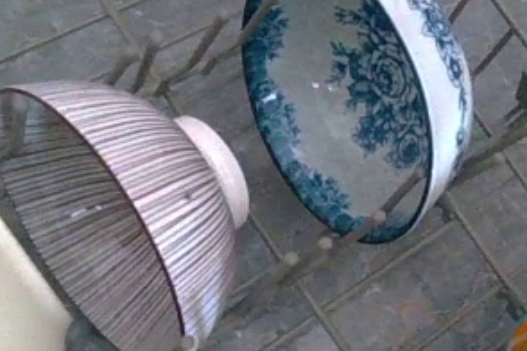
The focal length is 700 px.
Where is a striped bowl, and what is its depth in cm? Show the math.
Position in the image: (129, 197)
Edges: (63, 83), (210, 329)
Apparent size = sqrt((210 - 63)**2 + (329 - 83)**2) = 287 px
Real size ~ 9.1 cm
Distance = focal length * real size / apparent size = 700 * 9.1 / 287 = 22.2 cm
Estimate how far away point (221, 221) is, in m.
0.231
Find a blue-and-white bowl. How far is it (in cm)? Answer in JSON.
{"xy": [355, 70], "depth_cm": 31.8}
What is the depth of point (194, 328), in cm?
22.8
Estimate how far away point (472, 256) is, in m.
0.387
